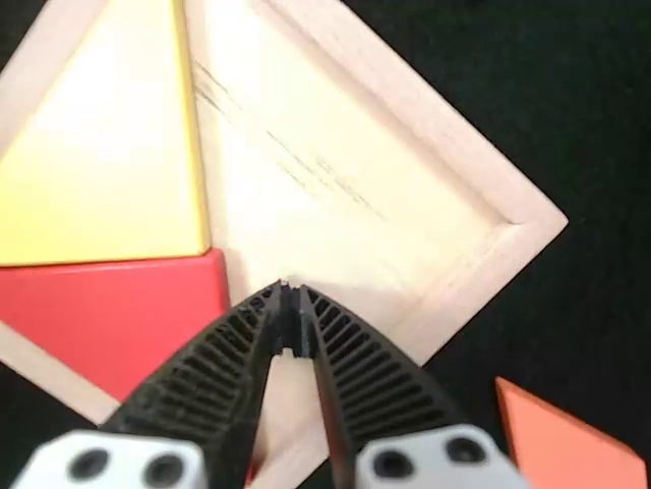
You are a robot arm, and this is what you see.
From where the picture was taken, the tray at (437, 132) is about 0.109 m away.
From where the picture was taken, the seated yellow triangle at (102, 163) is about 0.111 m away.
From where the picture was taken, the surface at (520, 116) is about 0.114 m away.
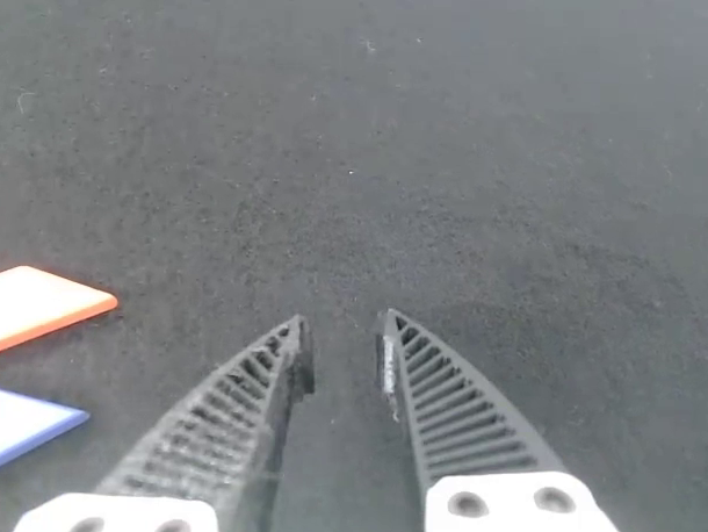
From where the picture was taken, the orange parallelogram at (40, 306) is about 0.177 m away.
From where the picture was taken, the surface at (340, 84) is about 0.251 m away.
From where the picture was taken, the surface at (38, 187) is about 0.205 m away.
